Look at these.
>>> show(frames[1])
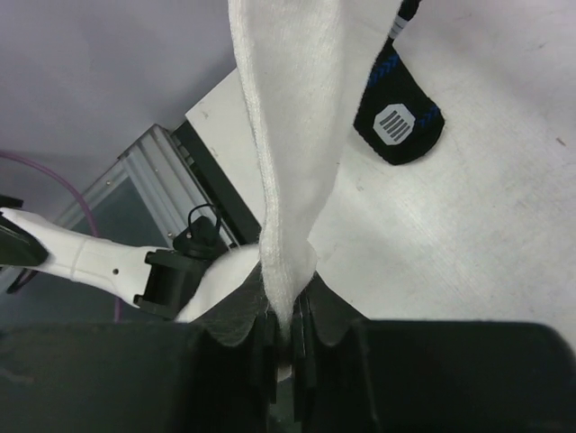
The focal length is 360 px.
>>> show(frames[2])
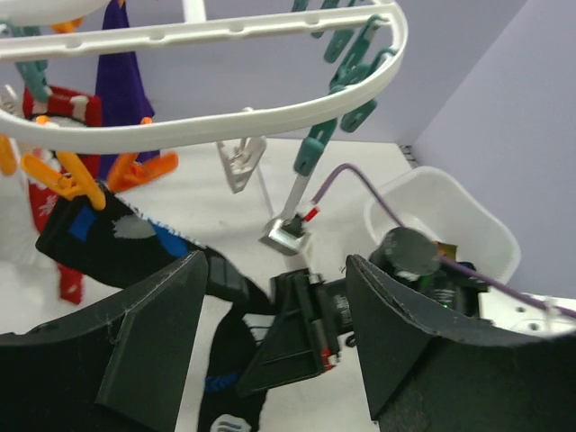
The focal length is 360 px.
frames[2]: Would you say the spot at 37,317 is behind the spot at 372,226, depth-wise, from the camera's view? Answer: No.
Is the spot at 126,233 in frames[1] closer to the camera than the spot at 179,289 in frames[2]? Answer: No.
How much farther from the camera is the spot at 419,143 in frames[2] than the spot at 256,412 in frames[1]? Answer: 41.7 inches.
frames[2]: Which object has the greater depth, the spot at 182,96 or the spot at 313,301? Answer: The spot at 182,96.
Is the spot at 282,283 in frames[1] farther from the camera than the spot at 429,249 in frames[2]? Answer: No.
